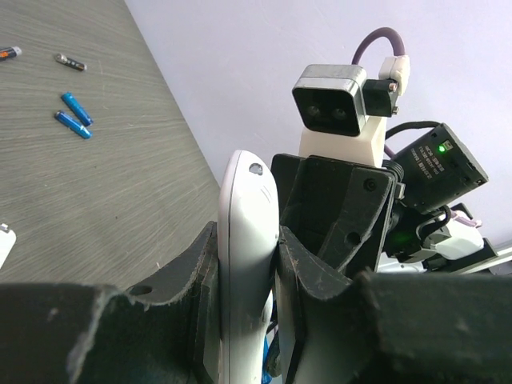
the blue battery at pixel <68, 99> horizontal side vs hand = Left.
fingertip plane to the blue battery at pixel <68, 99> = 238 millimetres.
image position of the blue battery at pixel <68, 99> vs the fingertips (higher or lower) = Higher.
